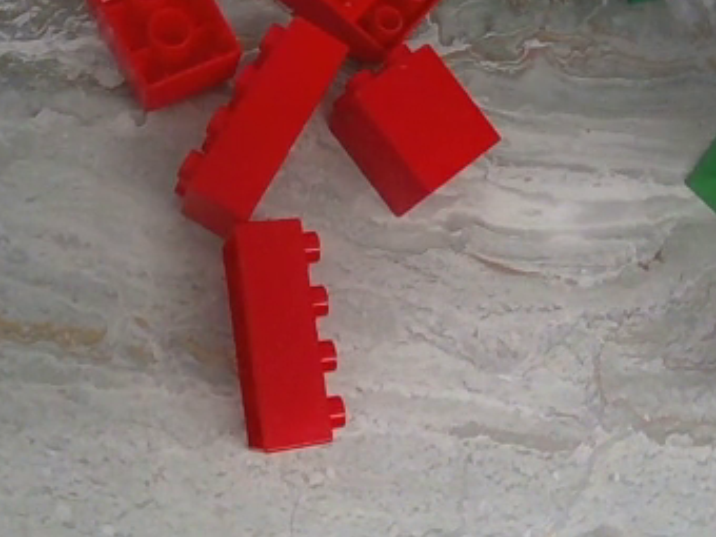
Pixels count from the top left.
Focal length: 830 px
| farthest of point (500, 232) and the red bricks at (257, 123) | point (500, 232) |
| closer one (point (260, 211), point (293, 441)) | point (293, 441) |
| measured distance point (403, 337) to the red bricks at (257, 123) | 84 mm |
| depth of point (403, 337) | 270 mm |
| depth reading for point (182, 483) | 244 mm |
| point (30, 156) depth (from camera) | 250 mm |
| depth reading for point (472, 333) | 277 mm |
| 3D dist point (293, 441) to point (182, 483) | 42 mm |
